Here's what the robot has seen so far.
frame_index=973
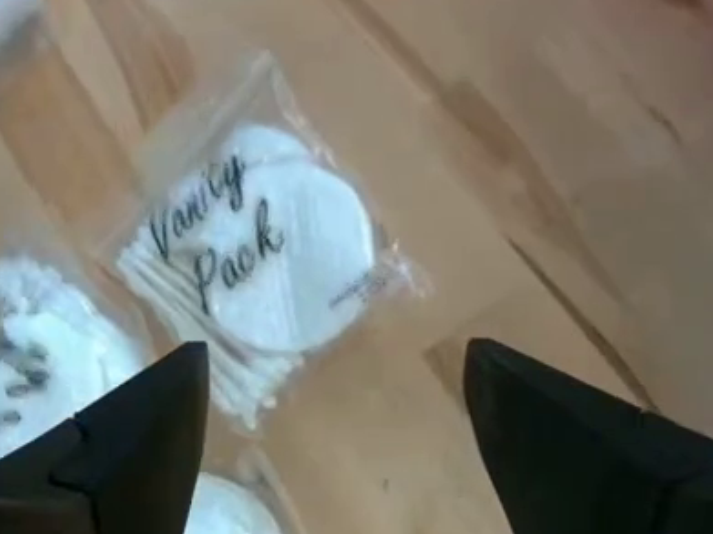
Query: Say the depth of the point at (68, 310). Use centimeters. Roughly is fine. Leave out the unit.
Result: 20
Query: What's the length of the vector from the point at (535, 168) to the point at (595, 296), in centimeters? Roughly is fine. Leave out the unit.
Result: 4
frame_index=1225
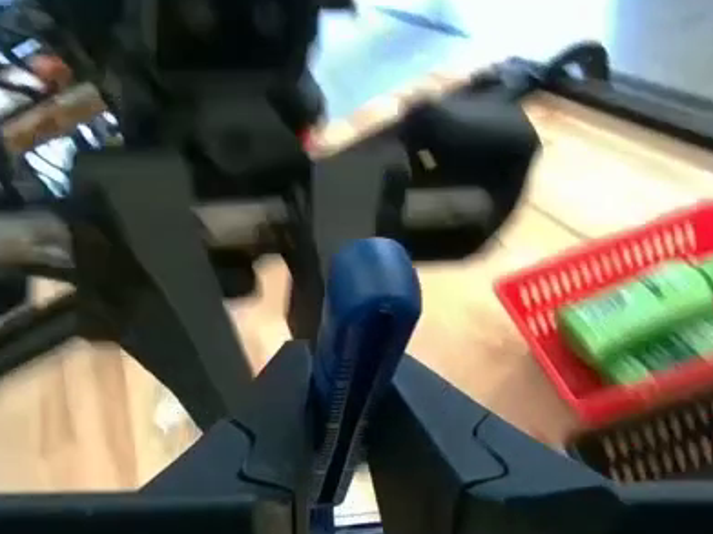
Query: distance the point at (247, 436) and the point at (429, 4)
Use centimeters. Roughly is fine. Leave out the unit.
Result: 396
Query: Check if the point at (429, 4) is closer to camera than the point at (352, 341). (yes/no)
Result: No.
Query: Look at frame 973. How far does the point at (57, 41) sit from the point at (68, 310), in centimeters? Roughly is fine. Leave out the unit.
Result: 12
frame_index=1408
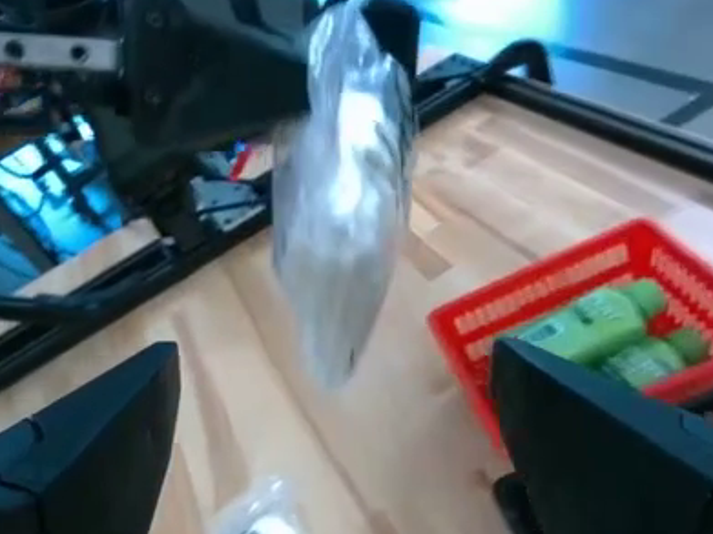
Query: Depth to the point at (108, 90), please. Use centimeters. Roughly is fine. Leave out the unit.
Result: 21
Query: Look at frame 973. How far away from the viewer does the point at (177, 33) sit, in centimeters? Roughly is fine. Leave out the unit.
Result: 22
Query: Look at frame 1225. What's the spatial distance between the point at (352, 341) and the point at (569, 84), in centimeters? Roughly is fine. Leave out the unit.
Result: 67
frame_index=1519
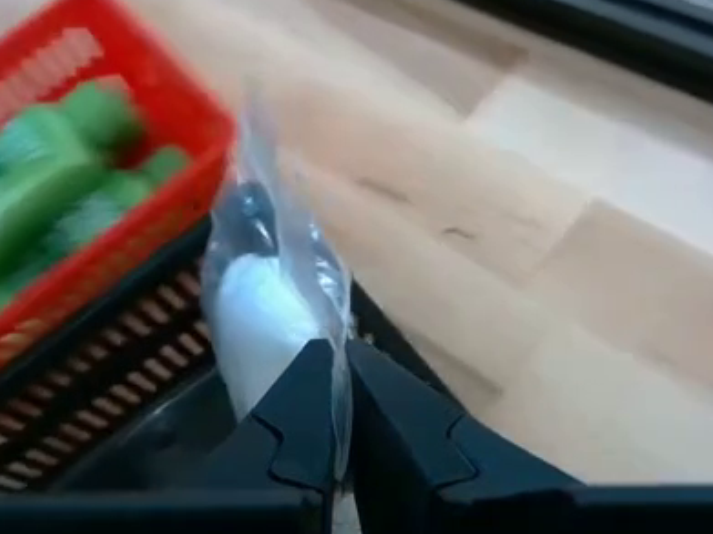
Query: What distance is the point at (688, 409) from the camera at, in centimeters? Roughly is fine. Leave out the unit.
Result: 18
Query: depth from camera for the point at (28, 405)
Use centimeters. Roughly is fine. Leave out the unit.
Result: 17
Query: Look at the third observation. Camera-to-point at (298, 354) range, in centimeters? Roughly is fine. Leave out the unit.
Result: 49
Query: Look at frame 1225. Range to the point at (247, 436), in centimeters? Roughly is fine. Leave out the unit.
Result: 7
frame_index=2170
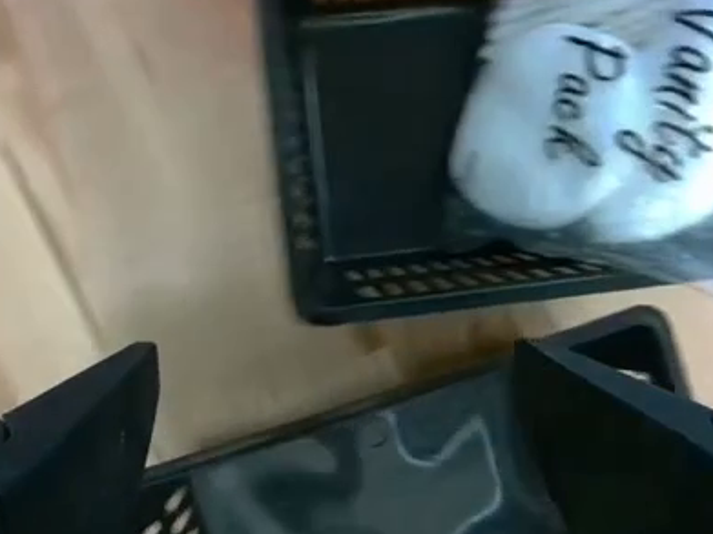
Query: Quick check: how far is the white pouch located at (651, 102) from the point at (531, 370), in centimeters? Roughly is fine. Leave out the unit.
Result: 9
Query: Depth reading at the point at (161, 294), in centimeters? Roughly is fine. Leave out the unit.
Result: 19
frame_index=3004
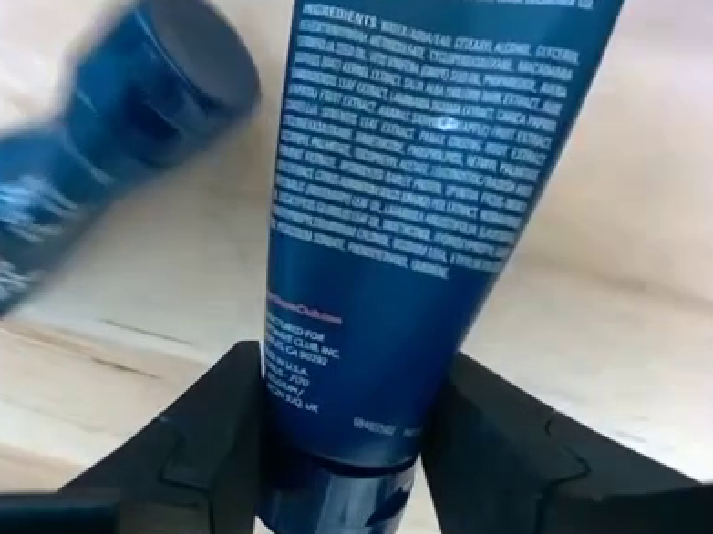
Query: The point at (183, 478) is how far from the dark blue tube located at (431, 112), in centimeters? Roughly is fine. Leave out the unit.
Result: 5
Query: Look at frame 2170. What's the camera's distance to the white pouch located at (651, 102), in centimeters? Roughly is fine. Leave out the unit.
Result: 16
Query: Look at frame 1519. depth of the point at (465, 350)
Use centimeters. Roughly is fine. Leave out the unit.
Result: 20
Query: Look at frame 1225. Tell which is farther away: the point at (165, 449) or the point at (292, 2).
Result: point at (165, 449)
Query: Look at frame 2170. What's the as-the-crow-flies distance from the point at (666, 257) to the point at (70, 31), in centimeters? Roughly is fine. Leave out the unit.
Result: 19
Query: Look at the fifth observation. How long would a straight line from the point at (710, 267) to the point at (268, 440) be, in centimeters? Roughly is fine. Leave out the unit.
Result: 12
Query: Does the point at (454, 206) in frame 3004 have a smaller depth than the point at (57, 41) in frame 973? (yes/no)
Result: Yes.
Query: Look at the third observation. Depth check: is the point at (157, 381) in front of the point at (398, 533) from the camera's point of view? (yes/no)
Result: Yes.
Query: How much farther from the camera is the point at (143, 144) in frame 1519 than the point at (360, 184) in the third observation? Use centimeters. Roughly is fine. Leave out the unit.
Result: 6
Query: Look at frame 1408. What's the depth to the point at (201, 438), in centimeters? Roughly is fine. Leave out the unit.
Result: 46
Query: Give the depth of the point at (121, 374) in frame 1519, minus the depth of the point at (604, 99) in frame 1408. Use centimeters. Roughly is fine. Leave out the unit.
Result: -189
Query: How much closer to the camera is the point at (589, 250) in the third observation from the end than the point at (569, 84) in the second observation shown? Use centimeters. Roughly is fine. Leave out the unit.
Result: 46
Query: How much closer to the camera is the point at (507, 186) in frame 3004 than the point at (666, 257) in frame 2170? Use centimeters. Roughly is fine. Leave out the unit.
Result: 9
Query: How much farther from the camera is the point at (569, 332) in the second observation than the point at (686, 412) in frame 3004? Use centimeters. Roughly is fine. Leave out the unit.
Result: 24
